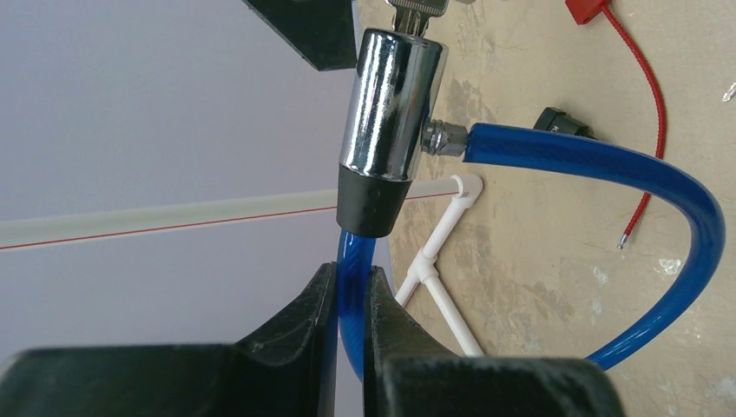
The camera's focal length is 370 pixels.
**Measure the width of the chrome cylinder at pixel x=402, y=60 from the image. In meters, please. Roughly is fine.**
About 0.02 m.

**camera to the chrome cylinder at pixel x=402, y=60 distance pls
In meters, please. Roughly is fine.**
About 0.09 m.

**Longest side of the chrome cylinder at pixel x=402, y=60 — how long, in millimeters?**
About 38 mm.

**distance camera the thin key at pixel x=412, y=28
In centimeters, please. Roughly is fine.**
About 10 cm.

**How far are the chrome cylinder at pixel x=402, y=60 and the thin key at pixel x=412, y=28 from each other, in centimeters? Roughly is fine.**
About 1 cm.

